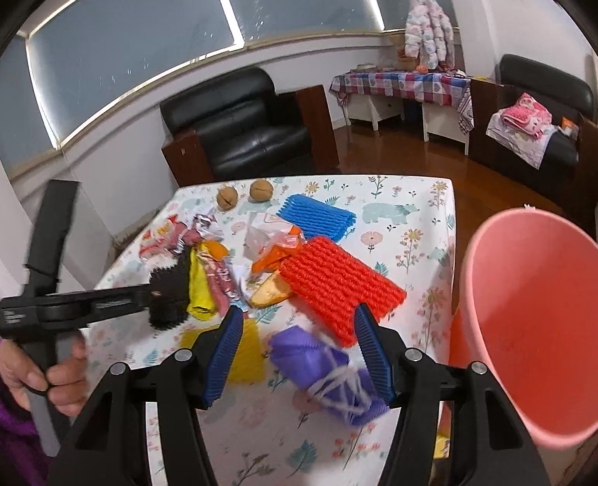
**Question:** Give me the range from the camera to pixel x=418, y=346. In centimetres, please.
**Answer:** 14.3

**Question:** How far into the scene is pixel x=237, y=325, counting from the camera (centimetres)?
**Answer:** 10.6

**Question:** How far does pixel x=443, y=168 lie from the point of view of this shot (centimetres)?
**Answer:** 118.6

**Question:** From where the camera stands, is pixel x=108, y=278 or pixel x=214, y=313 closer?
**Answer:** pixel x=214, y=313

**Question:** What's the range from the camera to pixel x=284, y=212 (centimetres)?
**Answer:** 29.3

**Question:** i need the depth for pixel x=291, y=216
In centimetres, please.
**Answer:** 28.4

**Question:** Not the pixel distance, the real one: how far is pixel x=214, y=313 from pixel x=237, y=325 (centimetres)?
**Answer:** 13.0

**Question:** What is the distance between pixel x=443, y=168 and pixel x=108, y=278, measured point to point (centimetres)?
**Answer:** 157.1

